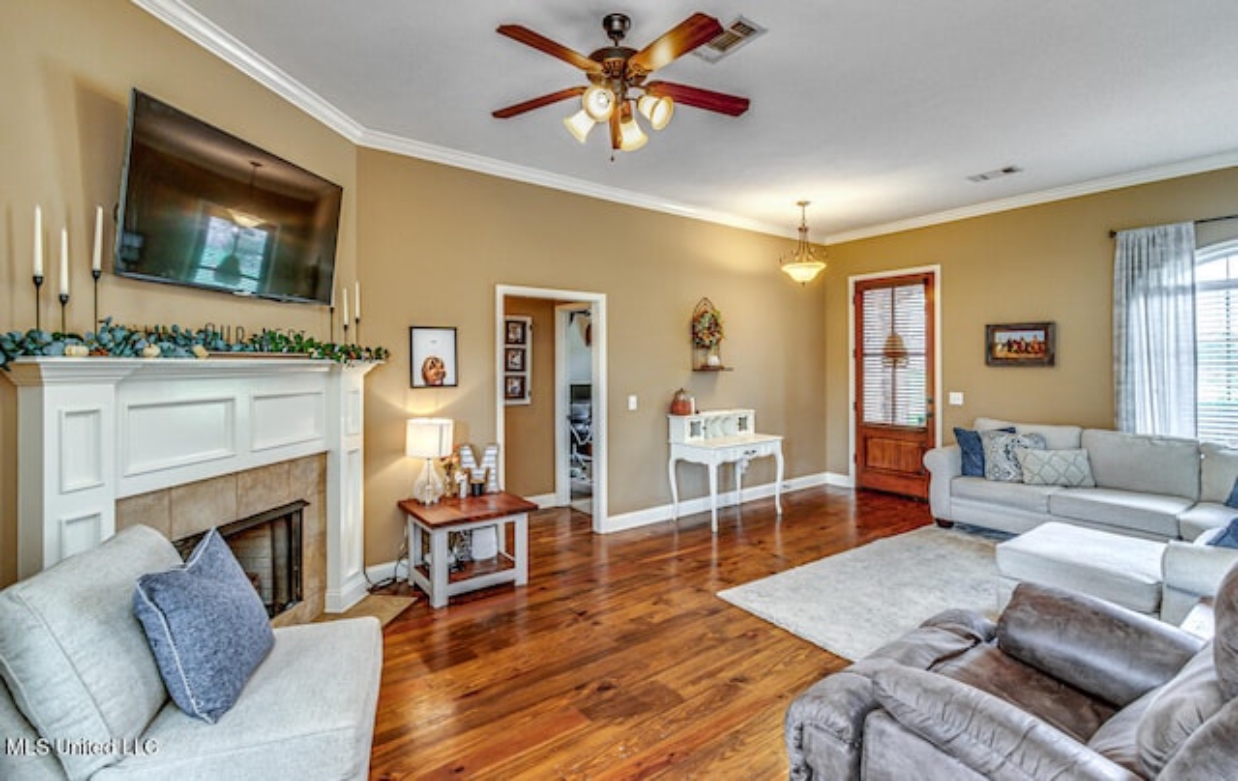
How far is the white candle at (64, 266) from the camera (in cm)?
198.5
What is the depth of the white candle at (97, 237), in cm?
210.2
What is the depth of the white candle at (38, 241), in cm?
187.9
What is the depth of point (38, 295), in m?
1.950
